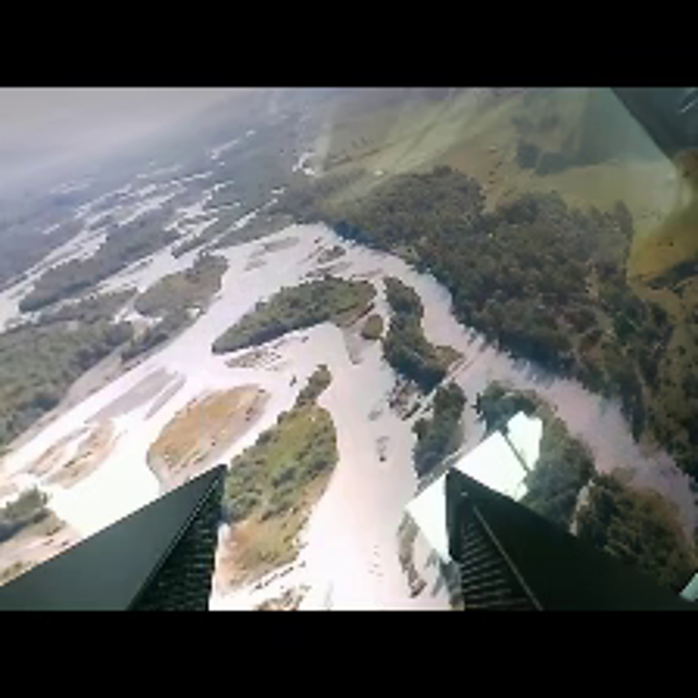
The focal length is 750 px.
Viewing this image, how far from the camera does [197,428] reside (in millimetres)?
514

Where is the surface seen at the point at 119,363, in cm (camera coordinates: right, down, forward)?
(-14.6, -0.1, 53.0)

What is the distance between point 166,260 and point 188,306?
0.046 metres

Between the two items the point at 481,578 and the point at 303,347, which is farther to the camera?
the point at 303,347

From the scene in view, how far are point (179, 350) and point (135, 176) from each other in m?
0.165

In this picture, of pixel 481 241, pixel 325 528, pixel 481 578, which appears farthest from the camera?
pixel 481 241

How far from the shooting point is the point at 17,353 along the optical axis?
1.688 ft

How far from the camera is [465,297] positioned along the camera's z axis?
1.952ft

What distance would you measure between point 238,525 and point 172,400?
0.347 ft

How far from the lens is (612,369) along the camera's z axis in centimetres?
53.2

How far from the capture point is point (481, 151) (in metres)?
0.725

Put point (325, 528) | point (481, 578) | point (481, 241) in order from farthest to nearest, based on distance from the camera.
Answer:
point (481, 241), point (325, 528), point (481, 578)

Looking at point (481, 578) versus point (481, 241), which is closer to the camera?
point (481, 578)

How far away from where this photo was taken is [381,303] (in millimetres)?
598

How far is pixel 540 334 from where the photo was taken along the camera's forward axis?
55.9 centimetres

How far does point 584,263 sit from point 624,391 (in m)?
0.134

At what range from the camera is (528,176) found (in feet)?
2.277

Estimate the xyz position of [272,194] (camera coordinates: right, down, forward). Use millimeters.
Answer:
(-46, -144, 639)

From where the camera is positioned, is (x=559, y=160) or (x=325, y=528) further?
(x=559, y=160)

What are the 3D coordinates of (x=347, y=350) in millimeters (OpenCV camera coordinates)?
(16, -10, 562)

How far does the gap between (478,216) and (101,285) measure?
13.03 inches

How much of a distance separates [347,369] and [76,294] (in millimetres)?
206

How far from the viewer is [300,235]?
2.040 ft
